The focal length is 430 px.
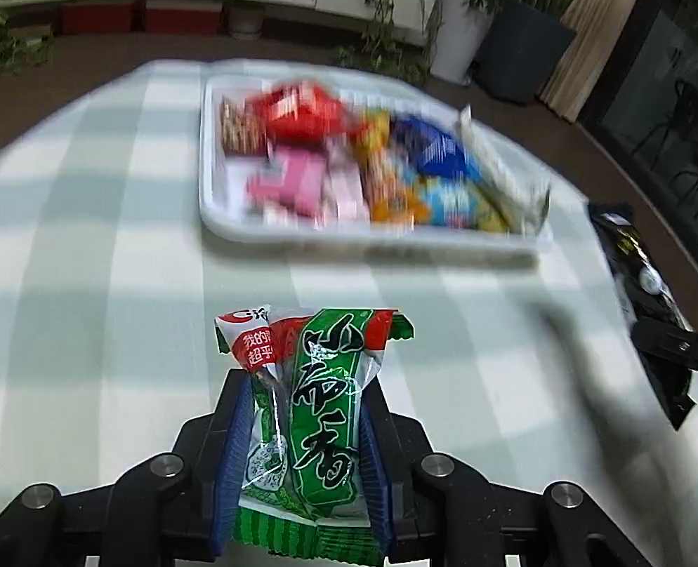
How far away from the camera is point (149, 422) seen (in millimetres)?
169

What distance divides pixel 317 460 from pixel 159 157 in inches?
10.40

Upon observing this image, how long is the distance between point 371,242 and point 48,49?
1.744m

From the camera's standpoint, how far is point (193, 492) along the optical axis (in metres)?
0.067

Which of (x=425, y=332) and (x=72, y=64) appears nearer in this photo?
(x=425, y=332)

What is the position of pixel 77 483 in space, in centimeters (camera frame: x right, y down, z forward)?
(-10.9, 8.4, 13.9)

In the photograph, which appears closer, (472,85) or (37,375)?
(37,375)

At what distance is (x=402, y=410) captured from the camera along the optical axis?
21.5cm

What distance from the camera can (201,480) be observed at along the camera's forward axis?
7.0cm

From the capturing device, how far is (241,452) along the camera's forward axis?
9.1cm

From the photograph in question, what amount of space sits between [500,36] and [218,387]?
2.150 meters

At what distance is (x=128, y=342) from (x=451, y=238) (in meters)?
0.203

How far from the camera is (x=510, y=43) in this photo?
1.739 meters

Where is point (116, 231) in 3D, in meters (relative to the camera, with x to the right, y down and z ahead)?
(-0.136, -0.031, 0.228)

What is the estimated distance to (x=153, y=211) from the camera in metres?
0.247

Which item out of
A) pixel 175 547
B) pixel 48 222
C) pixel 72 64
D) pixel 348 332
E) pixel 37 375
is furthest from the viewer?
pixel 72 64

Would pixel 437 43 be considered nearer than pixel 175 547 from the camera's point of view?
No

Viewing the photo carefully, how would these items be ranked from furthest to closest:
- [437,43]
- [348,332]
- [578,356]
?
[437,43] > [578,356] > [348,332]

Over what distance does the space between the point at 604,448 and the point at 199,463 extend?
26.7cm

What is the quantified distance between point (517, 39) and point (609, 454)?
2.029 m

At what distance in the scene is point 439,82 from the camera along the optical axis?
187.3cm

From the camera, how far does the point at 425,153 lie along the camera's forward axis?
1.030 feet

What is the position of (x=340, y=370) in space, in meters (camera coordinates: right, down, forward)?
(-0.002, 0.021, 0.103)
